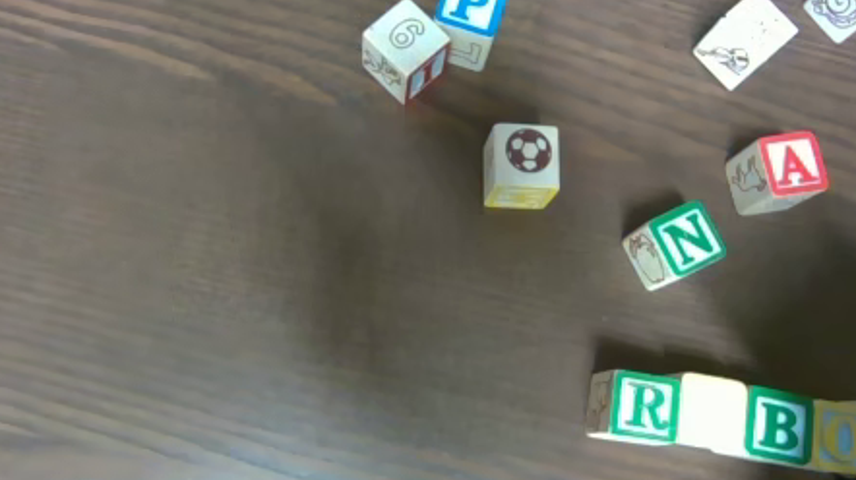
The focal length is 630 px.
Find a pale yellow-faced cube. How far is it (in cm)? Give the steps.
Pixel: (521, 146)
Edge pixels: (521, 124), (521, 208)
Apparent size = 208 − 124 = 84 px
Actual size ≈ 3.8 cm
Depth = focal length × actual size / apparent size = 630 × 3.8 / 84 = 28.5 cm
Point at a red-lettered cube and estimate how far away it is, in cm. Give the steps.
Pixel: (775, 173)
Edge pixels: (766, 139), (787, 207)
Apparent size = √((787 − 766)² + (207 − 139)²) = 71 px
Actual size ≈ 3.4 cm
Depth = focal length × actual size / apparent size = 630 × 3.4 / 71 = 30.2 cm
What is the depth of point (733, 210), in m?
0.32
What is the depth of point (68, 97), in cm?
30.2
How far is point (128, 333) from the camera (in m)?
0.28
